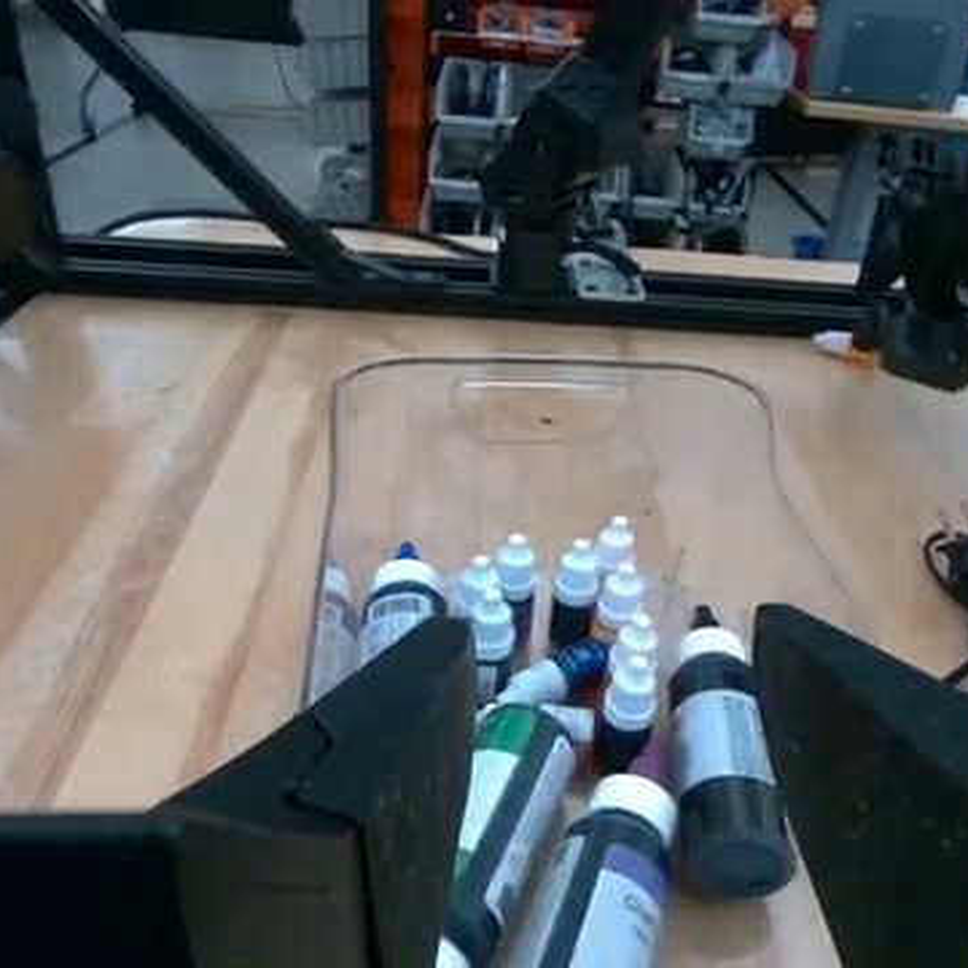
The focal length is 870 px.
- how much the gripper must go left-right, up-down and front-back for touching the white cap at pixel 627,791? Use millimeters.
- Go 18 mm right, 120 mm down and 117 mm forward.
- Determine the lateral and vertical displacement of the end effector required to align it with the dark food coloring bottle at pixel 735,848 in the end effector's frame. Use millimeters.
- 47 mm right and 126 mm down to line up with the dark food coloring bottle at pixel 735,848.
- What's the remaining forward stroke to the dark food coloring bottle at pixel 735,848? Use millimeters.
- Around 101 mm to go.
